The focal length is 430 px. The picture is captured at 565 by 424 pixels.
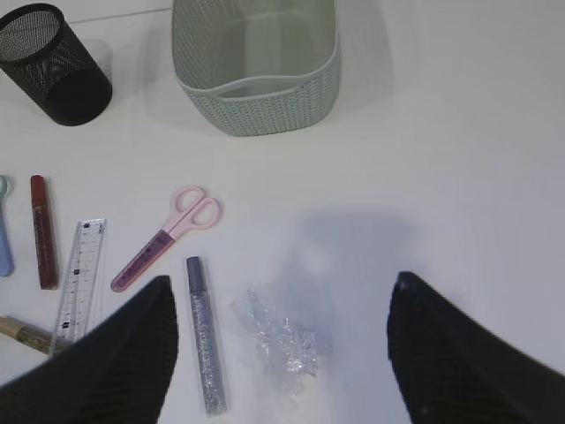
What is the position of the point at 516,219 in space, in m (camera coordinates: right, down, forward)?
(0.198, 0.021, 0.374)

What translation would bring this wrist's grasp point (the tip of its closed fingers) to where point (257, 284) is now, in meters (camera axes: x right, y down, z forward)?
(-0.023, 0.053, 0.260)

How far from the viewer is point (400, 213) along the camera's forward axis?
0.392 meters

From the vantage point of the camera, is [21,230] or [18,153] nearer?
[21,230]

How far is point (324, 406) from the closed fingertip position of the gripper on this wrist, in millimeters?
252

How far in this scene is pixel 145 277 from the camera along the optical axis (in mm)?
401

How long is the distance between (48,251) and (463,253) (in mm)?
379

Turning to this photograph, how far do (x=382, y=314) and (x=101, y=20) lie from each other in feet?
1.667

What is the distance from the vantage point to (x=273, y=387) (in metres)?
0.343

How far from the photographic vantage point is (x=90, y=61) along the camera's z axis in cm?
46.9

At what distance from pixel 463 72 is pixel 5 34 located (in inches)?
18.58

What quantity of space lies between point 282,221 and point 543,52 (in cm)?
32.0

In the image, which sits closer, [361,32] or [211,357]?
[211,357]

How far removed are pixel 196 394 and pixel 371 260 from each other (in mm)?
180

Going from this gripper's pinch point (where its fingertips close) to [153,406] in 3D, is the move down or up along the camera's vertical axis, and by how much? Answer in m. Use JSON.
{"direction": "down", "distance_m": 0.023}

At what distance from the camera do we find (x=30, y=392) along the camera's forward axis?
0.067 metres

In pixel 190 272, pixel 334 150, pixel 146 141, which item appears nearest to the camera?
pixel 190 272

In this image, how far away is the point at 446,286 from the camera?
357mm

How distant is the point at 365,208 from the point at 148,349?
321mm

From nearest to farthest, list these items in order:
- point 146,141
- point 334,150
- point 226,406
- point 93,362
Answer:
point 93,362 → point 226,406 → point 334,150 → point 146,141

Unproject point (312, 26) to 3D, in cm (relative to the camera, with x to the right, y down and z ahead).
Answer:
(3.3, -19.5, 50.5)

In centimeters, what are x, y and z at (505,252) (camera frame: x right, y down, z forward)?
(18.3, 4.7, 36.3)

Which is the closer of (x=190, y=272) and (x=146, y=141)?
(x=190, y=272)

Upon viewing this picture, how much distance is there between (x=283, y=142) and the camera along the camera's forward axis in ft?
1.464

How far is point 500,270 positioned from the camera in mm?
357

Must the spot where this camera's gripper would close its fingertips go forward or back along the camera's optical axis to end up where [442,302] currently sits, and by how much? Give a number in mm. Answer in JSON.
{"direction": "back", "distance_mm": 21}

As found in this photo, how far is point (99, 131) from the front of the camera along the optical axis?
48.9cm
